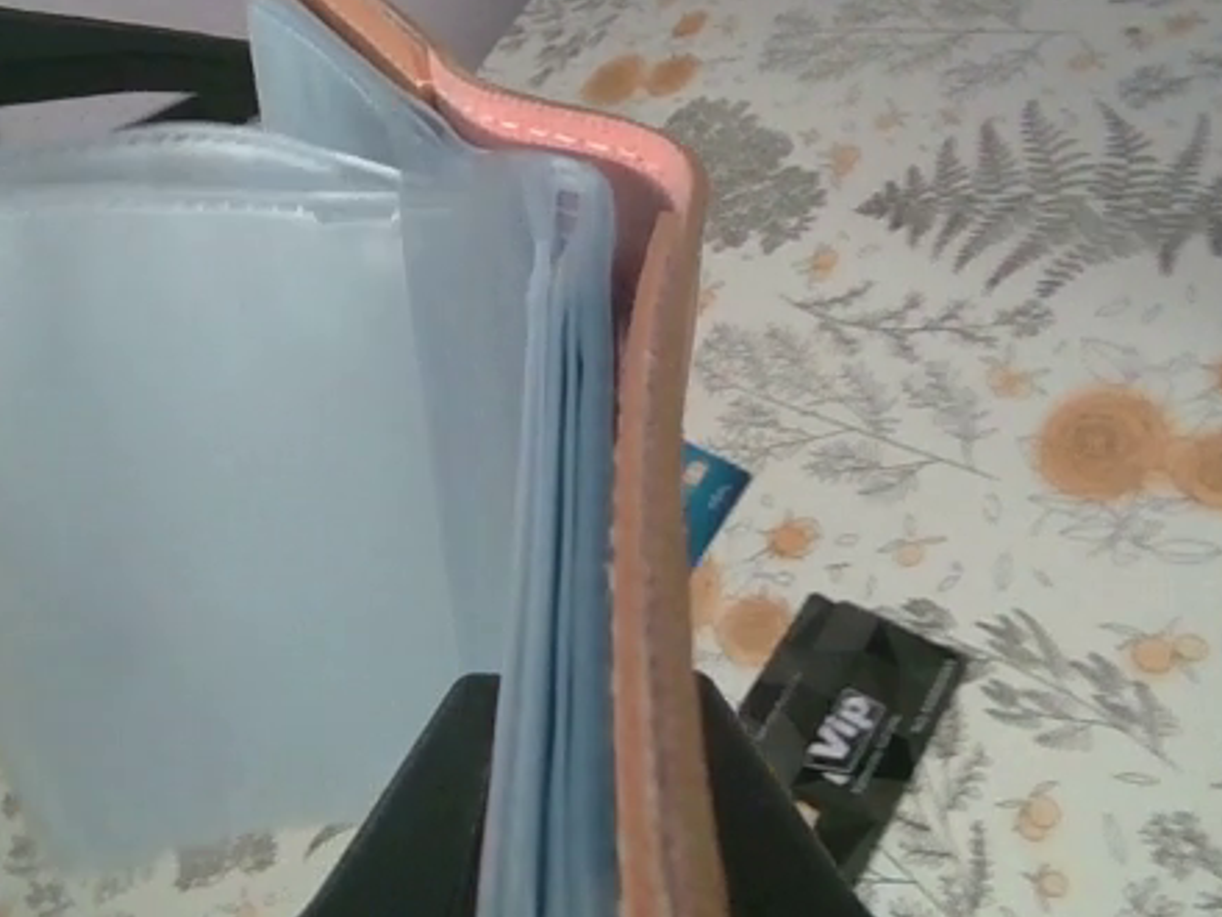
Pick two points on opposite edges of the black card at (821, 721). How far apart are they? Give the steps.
Actual size ≈ 6.3 cm
Endpoints: (757, 686), (913, 772)
Apparent size = √((913 − 757)² + (772 − 686)²) = 178 px
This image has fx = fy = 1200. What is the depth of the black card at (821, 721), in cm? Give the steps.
Depth = focal length × actual size / apparent size = 1200 × 6.3 / 178 = 42.5 cm
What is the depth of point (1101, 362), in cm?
43.8
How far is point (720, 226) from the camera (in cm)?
58.1
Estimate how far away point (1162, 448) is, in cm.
41.0
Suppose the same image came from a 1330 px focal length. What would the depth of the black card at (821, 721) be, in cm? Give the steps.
Depth = focal length × actual size / apparent size = 1330 × 6.3 / 178 = 47.1 cm
